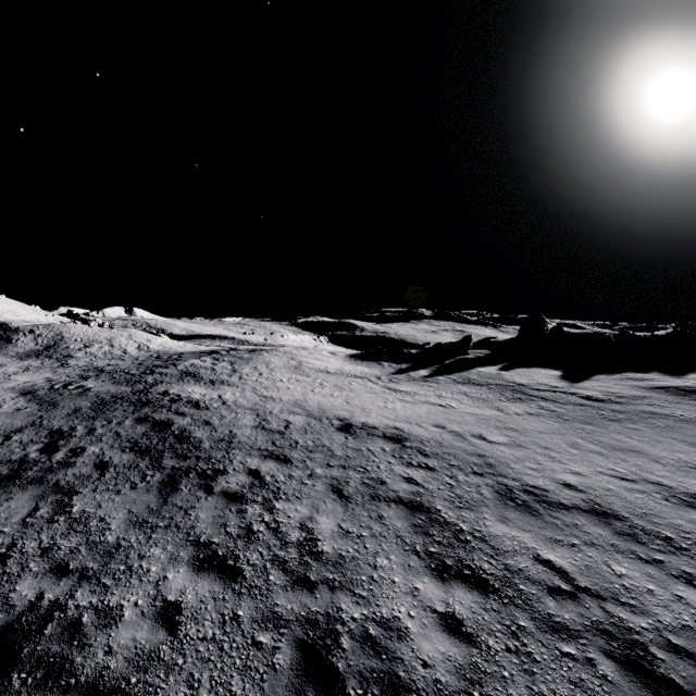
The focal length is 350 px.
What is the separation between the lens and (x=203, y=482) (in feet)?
28.3

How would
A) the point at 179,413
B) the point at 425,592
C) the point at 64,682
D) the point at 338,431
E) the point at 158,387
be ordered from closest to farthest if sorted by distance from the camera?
the point at 64,682 < the point at 425,592 < the point at 338,431 < the point at 179,413 < the point at 158,387

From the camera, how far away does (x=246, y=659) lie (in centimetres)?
452

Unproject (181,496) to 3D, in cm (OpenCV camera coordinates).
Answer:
(-384, 342, 802)

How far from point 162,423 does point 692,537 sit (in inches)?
571

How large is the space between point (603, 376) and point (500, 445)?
67.6 ft

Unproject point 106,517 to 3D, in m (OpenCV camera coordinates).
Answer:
(-5.02, 3.51, 7.22)

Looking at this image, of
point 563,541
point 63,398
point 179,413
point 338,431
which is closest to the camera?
point 563,541

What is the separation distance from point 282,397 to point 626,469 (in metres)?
13.1

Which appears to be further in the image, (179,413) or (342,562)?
(179,413)

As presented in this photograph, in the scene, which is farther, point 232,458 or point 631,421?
point 631,421

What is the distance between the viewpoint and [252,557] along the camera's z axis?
6250 mm

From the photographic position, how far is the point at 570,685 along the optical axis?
4.22 m

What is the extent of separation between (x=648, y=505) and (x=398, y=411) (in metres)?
8.93

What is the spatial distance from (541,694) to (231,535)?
5.30m

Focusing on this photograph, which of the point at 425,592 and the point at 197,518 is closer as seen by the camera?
the point at 425,592

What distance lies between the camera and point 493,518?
7.56m

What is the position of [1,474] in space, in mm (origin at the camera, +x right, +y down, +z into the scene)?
(-8655, 3166, 8695)

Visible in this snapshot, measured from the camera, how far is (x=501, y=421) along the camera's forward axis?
14992mm

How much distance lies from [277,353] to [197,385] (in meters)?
11.2

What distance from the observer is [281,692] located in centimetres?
414

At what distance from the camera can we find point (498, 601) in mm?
5395

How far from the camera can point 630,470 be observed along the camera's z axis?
10242 mm
